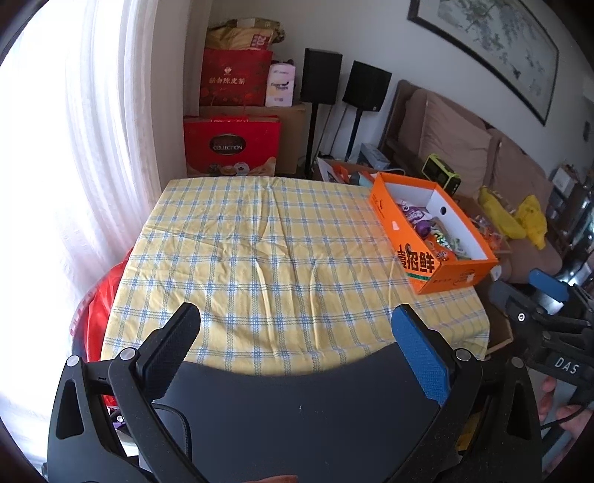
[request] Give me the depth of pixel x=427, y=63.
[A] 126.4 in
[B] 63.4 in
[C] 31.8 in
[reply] [C] 31.8 in
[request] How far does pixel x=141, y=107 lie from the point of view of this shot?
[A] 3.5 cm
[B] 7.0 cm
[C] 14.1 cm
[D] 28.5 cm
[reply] [D] 28.5 cm
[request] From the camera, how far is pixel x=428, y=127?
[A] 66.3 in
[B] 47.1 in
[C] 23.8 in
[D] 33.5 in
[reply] [D] 33.5 in
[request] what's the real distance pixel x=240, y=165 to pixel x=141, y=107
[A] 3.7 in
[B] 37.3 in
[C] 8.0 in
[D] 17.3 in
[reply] [D] 17.3 in
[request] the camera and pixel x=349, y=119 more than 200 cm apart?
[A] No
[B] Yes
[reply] [A] No
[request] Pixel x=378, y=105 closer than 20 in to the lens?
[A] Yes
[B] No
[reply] [B] No
